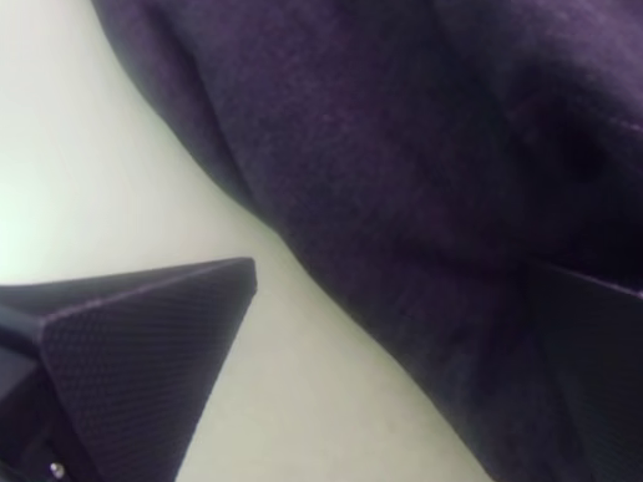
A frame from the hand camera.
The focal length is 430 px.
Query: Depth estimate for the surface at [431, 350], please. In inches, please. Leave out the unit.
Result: 4.2
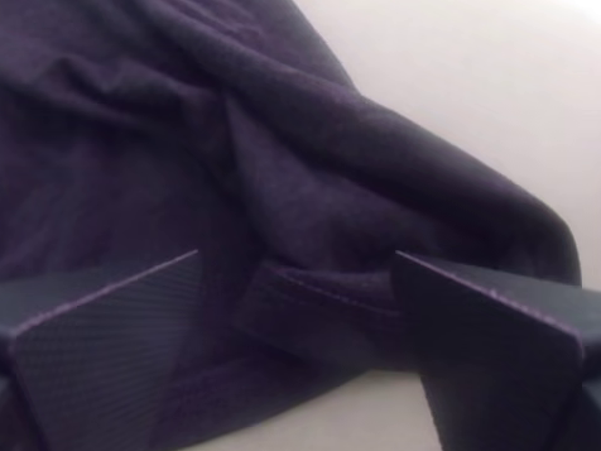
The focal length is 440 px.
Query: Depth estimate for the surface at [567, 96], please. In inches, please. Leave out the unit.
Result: 8.0
